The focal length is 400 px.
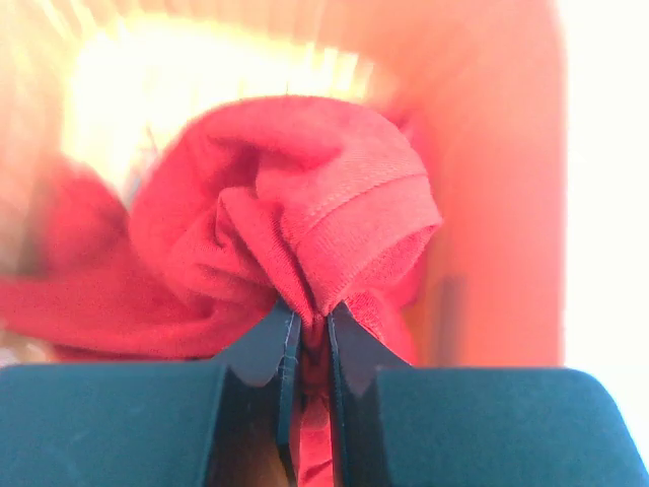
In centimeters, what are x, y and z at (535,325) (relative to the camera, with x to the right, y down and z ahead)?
(9.4, 3.3, 16.9)

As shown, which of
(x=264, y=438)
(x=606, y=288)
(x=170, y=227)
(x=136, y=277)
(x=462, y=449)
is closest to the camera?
(x=462, y=449)

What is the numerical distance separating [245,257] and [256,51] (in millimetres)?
212

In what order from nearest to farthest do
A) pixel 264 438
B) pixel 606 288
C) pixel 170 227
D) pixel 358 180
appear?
pixel 264 438 → pixel 358 180 → pixel 170 227 → pixel 606 288

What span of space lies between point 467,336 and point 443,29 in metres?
0.173

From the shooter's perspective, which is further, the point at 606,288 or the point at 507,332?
the point at 606,288

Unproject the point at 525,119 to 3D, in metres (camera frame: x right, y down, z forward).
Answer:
(0.098, -0.060, 0.185)

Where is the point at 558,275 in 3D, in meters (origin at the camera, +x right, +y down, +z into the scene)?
(0.099, 0.012, 0.161)

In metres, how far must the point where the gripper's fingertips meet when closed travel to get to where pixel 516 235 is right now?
0.104

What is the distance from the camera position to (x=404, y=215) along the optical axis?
114 millimetres

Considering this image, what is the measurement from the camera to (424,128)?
268mm

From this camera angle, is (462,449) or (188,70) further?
(188,70)

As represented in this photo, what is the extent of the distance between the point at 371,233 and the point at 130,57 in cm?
25.1

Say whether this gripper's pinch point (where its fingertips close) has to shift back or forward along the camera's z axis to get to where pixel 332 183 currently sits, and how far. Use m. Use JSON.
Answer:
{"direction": "back", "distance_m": 0.039}

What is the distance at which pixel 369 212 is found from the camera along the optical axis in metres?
0.110

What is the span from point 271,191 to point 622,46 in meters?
0.338

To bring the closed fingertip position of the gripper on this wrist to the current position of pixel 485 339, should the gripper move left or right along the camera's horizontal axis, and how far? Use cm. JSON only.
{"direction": "right", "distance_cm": 8.5}

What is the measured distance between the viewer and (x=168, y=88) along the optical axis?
274mm

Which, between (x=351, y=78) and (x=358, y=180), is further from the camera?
(x=351, y=78)

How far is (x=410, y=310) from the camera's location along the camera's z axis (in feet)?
0.850

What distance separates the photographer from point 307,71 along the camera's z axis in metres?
0.290

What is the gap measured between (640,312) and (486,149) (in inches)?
10.81

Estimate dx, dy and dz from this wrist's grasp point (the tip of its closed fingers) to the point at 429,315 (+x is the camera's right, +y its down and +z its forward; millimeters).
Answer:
(71, 24, 95)

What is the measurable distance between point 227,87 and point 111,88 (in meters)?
0.078

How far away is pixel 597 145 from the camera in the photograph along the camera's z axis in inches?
14.31

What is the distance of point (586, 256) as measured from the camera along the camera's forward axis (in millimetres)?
351

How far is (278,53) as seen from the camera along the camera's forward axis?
28.4 centimetres
